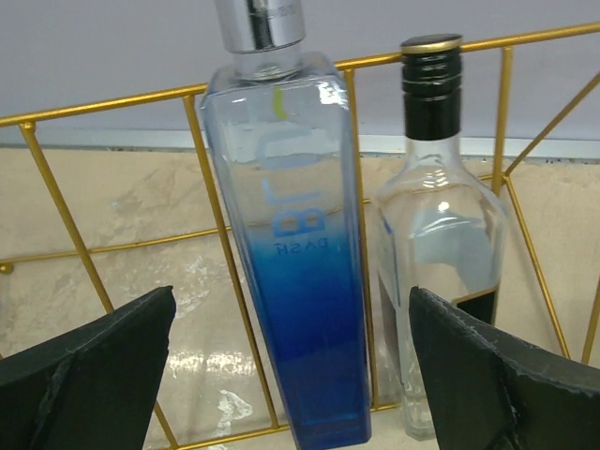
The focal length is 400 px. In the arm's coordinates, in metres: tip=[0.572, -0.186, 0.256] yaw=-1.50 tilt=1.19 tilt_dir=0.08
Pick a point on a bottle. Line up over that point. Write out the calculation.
Bottle: pixel (440, 224)
Spot straight below the gripper: (302, 322)
Offset right in the image ≈ 0.074 m
Offset up in the image ≈ 0.047 m
Image right, in the arm's axes = (cos(yaw), sin(yaw)) = (cos(-1.50), sin(-1.50)) = (0.071, -0.997)
Image up, in the arm's axes = (-sin(yaw), cos(yaw)) = (0.997, 0.071)
Move = offset right * image right + offset up * image up = 0.074 * (0.071, -0.997) + 0.047 * (0.997, 0.071) = (0.052, -0.070) m
Goal = tip + move = (0.572, -0.186) + (0.052, -0.070) = (0.624, -0.256) m
Distance to move = sqrt(0.052^2 + (-0.070)^2) = 0.087 m
Already lined up (within 0.02 m)? 0.087 >= 0.02, so no
